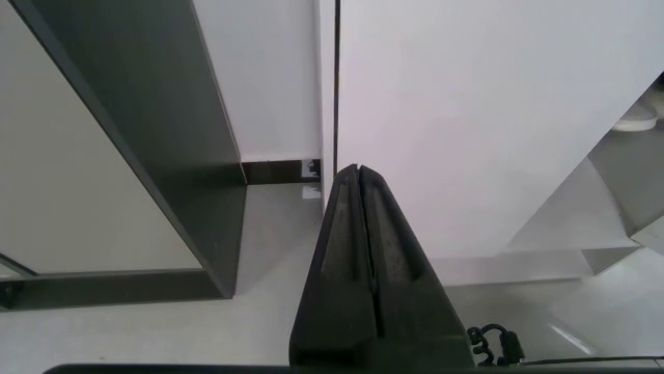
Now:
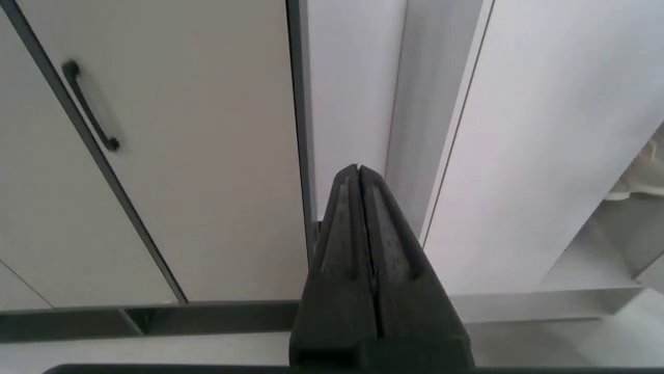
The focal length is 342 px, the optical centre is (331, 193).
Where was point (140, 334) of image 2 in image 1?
[3, 309]
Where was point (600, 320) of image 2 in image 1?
[579, 281]
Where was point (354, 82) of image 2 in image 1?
out of view
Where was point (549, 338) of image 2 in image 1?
[515, 305]
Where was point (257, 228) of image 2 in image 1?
[58, 177]
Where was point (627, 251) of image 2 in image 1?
[625, 201]
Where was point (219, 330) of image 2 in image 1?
[104, 303]
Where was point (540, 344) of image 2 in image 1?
[503, 313]
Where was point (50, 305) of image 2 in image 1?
out of view
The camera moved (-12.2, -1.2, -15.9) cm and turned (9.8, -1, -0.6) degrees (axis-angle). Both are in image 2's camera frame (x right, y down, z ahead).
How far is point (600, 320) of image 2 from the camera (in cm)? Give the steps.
Match in image 1: (579, 281)
Lens distortion: small
With the camera's turn undone = (579, 281) rotated by (-9.8, 1, 0.6) degrees = (603, 352)
Shift in y = 352 - 320 = 32 px
Pixels from centre = 352 - 193 = 159 px
Depth = (focal length · move down - pixels from centre · move ahead) / shift = (342 · (-1.2) - 159 · (-15.9)) / 32 = (-410.4 - (-2528.1)) / 32 = 2117.7 / 32 = 66.2 cm
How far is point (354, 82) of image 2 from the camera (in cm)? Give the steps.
Match in image 1: out of view, so can't triangulate
Estimated depth ≈ 53.1 cm
